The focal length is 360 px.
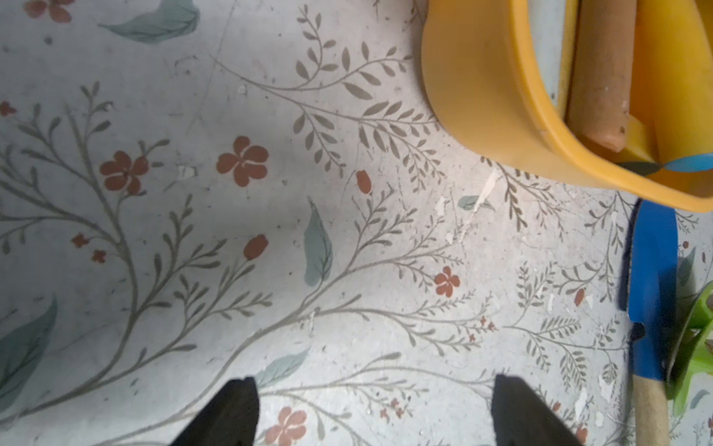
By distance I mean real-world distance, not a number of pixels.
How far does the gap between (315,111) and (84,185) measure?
3.03 inches

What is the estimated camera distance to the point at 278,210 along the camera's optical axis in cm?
13.5

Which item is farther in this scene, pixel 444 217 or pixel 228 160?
pixel 444 217

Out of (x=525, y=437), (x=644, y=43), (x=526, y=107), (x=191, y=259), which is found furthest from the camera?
(x=644, y=43)

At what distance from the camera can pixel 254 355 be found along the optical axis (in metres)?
0.136

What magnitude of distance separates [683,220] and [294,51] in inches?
11.89

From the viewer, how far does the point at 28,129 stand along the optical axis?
0.103 m

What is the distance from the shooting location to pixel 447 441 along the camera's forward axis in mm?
178

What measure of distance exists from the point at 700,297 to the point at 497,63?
0.253 metres

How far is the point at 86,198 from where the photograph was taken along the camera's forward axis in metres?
0.110

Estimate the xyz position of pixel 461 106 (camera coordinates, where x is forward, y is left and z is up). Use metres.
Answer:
(0.131, -0.039, 0.041)

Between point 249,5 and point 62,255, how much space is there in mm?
95

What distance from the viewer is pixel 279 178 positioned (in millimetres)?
134

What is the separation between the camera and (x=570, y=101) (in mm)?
158

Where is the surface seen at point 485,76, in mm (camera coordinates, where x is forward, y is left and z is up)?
(109, -41, 44)

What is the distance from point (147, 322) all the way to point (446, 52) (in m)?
0.133

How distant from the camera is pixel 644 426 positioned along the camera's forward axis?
0.743 ft

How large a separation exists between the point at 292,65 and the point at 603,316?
22.8 cm

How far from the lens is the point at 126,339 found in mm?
119

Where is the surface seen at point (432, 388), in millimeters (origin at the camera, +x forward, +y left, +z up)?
(171, -35, -70)

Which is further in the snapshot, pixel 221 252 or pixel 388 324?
pixel 388 324

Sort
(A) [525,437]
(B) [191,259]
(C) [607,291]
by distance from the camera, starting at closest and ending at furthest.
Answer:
(A) [525,437]
(B) [191,259]
(C) [607,291]
